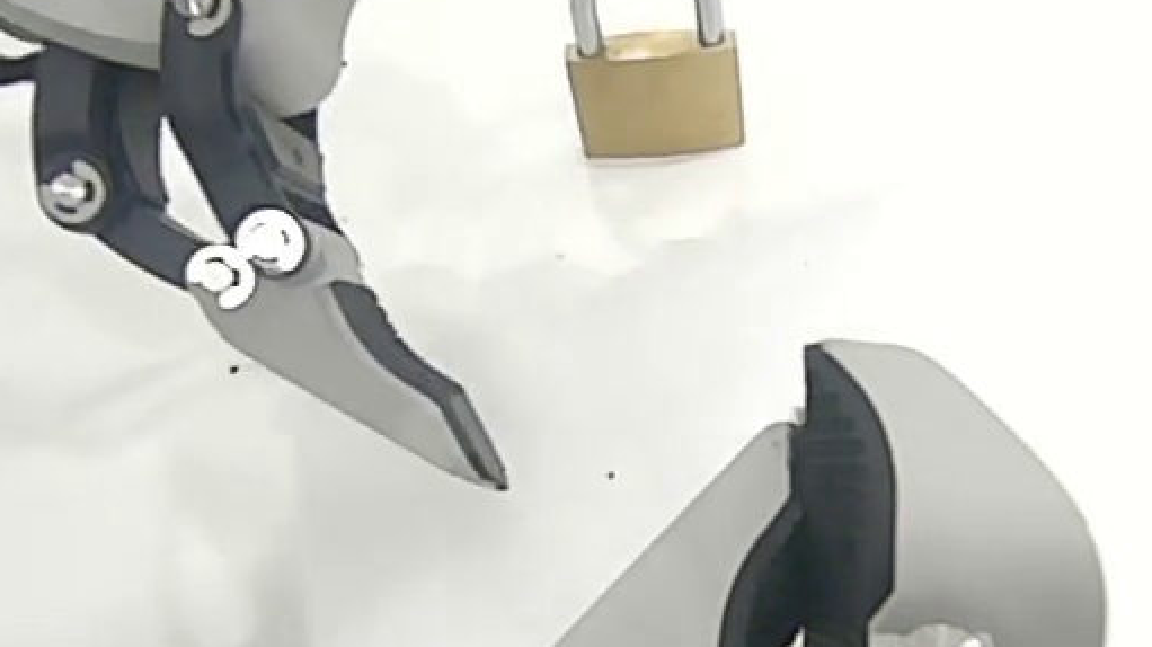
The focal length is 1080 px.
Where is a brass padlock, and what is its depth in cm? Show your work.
Position in the image: (650, 95)
Edge pixels: (570, 48), (729, 33)
Size in the image = √((729 - 570)² + (48 - 33)²) = 160 px
Actual size ≈ 4.2 cm
Distance = focal length × actual size / size in the image = 1080 × 4.2 / 160 = 28.4 cm
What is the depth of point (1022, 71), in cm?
31.6
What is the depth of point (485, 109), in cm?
32.0
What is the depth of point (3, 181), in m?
0.315
